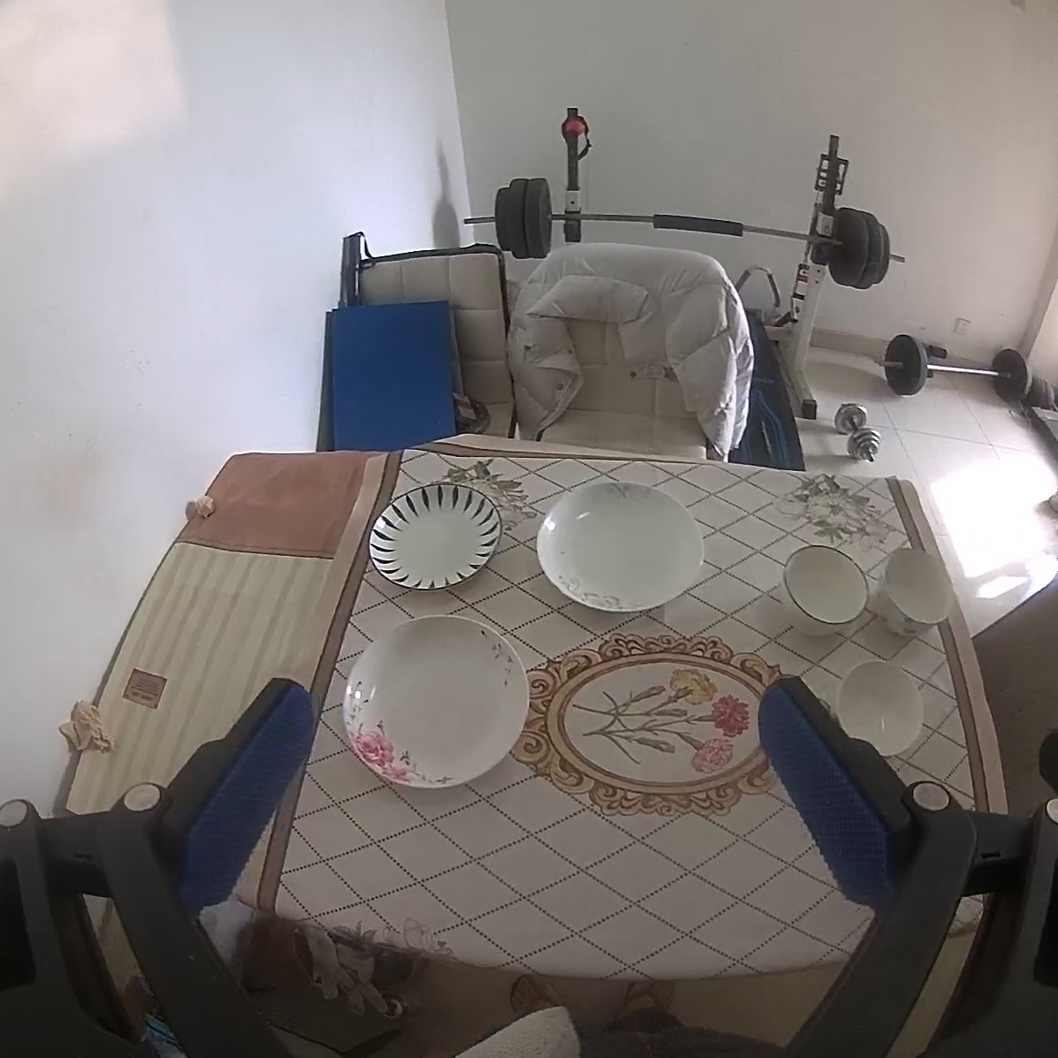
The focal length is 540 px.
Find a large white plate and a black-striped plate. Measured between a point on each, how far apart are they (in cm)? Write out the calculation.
Large white plate: pixel (620, 547), depth ≈ 70.9 cm
Black-striped plate: pixel (437, 534), depth ≈ 74.3 cm
Difference in the image plane ≈ 25.0 cm
Depth difference = 74.3 − 70.9 = 3.4 cm
Straight-line distance = √(difference in the image plane² + depth difference²) = √(25.0² + 3.4²) = 25.2 cm
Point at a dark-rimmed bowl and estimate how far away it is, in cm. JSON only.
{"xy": [826, 589], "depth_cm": 60.2}
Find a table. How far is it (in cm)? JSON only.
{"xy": [601, 875], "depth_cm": 44.4}
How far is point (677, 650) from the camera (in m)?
0.604
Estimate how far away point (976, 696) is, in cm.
50.0
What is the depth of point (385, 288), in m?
1.247
